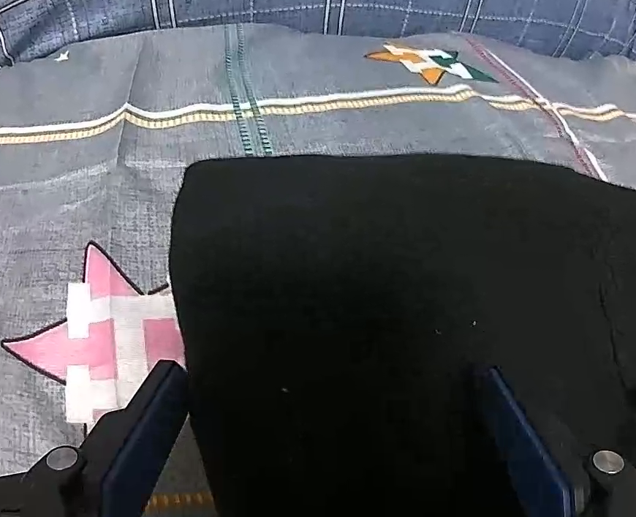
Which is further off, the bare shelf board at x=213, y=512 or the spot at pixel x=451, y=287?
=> I don't see any bare shelf board in this image.
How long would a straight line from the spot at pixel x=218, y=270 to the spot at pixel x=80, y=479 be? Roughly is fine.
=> 81 mm
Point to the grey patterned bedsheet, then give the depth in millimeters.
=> x=33, y=189, 203 mm
